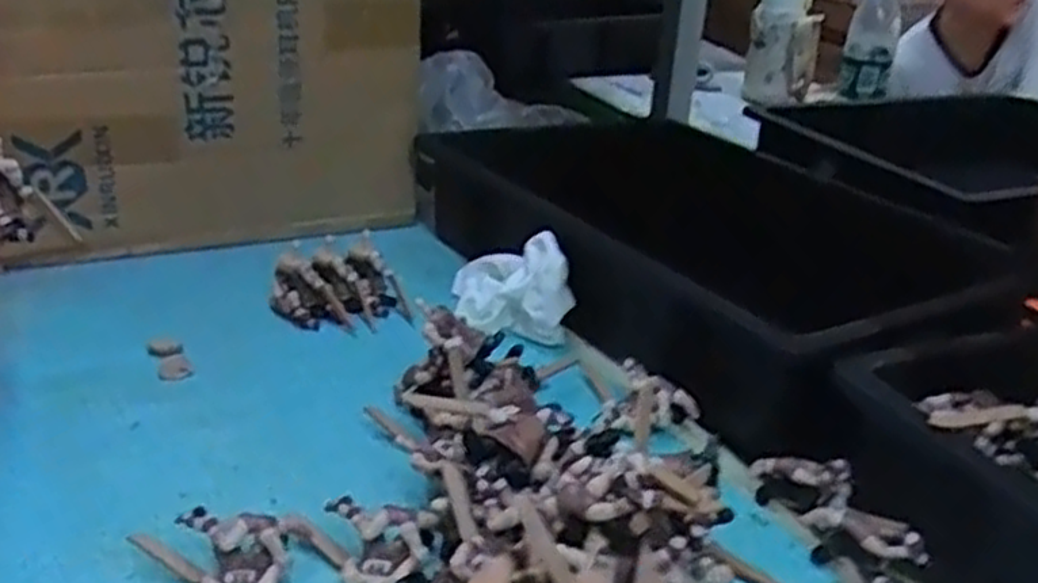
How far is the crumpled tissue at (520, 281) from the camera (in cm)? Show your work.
Endpoints: (451, 290), (571, 291)
Physical size ≈ 9.2 cm
Size in pixels = sqrt((571 - 451)^2 + (291 - 290)^2) = 120 px
Focal length ≈ 980 px
Depth = focal length * physical size / size in pixels = 980 * 9.2 / 120 = 75.1 cm
